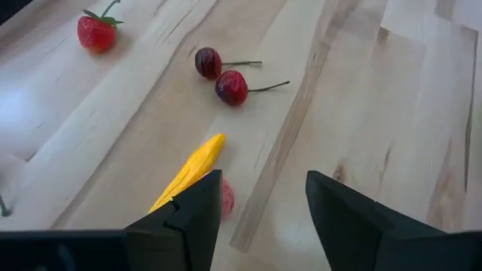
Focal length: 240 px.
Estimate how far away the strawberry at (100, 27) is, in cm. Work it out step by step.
Physical span ~ 2.7 cm
Opposite edges: (77, 30), (116, 25)
Span in pixels = sqrt((116 - 77)**2 + (30 - 25)**2) = 39 px
Depth = focal length * physical span / span in pixels = 240 * 2.7 / 39 = 16.6 cm
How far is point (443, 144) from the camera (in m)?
0.177
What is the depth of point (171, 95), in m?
0.175
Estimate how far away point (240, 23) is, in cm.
20.8
